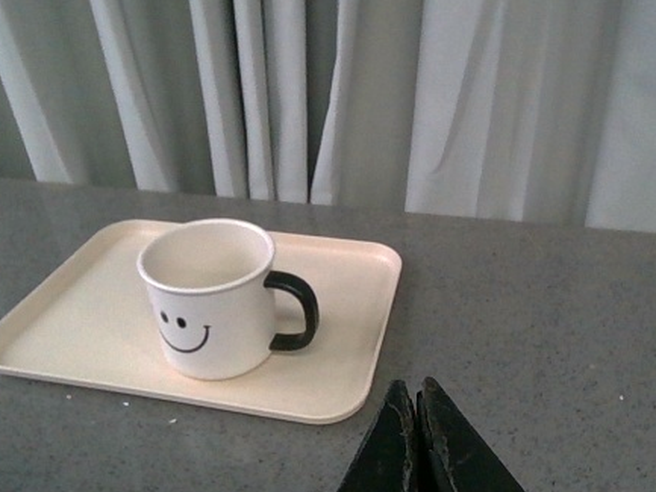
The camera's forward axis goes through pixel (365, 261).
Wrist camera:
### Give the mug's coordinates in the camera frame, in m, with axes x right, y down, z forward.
[-0.091, 0.041, 0.413]

